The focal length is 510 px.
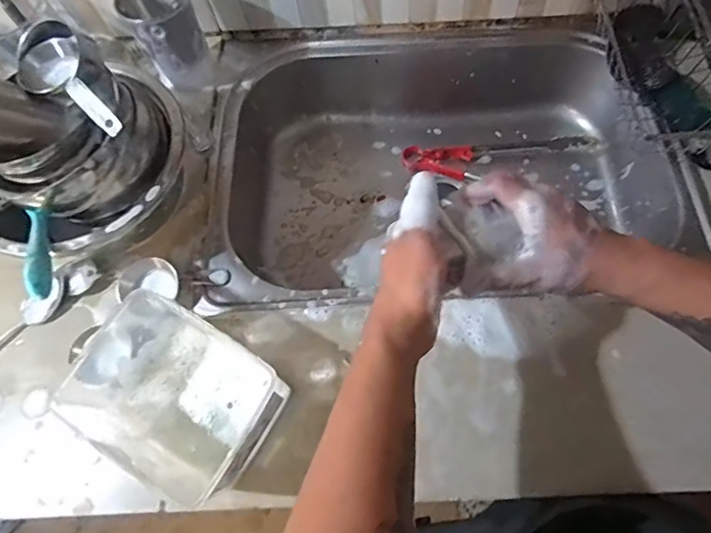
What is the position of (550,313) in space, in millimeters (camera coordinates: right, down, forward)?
(208, 48, 534)

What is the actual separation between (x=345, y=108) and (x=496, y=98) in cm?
24.6

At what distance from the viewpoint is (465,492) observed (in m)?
0.498

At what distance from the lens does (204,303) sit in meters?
0.577

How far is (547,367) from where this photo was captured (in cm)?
51.9

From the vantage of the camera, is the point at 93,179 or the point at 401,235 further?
the point at 93,179

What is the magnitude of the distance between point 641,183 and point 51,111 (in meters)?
0.696

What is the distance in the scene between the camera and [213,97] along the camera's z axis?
673 mm

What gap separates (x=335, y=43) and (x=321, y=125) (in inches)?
5.25

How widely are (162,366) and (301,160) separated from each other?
1.225 ft

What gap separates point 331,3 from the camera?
0.644 metres

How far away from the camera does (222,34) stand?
27.42 inches

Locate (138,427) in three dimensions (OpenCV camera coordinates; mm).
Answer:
(-205, 151, 522)

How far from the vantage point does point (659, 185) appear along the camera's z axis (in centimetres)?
61.6

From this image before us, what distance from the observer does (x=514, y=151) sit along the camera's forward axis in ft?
2.528

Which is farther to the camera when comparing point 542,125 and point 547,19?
point 542,125

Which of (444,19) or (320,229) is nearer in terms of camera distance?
(444,19)

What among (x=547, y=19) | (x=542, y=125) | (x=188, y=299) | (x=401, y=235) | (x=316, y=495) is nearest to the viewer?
(x=316, y=495)

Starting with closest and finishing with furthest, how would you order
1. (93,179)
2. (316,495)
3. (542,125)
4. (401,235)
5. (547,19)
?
(316,495), (401,235), (93,179), (547,19), (542,125)

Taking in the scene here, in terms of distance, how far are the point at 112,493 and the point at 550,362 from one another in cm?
44.7

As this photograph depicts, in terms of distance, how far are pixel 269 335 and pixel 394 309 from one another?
21.9cm

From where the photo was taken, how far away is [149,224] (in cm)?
60.3

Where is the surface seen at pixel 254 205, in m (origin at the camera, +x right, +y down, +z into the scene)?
(-0.144, -0.090, 0.747)
